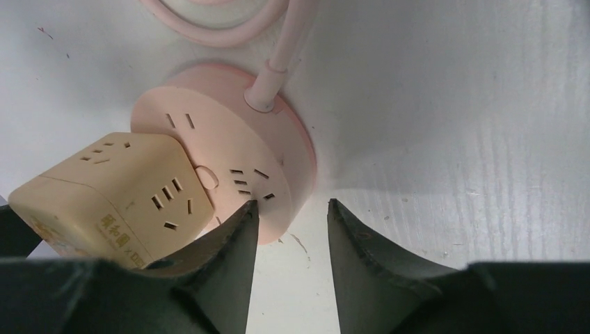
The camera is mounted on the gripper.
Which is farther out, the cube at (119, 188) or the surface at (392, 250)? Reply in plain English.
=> That would be the cube at (119, 188).
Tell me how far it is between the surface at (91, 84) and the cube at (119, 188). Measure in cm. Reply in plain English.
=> Looks like 14 cm.
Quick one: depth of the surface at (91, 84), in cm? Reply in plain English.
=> 21 cm or so.
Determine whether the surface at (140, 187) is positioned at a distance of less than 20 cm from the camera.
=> Yes.
